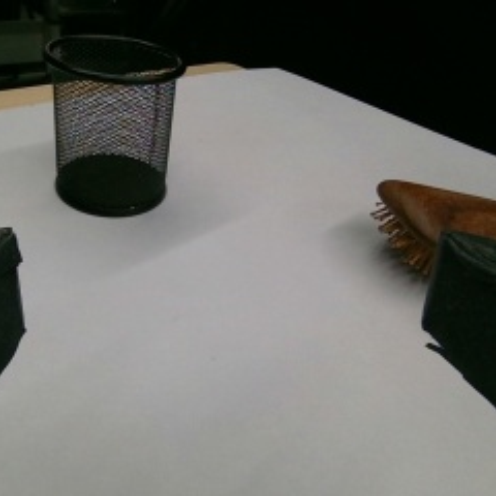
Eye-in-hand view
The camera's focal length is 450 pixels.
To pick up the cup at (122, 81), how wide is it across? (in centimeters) 7.3 centimeters
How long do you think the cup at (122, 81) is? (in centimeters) around 12.6 centimeters
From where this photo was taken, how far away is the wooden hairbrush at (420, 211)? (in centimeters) 29.2 centimeters or so.
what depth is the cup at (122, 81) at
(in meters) About 0.254 meters from the camera.
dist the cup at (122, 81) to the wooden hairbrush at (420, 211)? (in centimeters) My estimate is 20.4 centimeters.
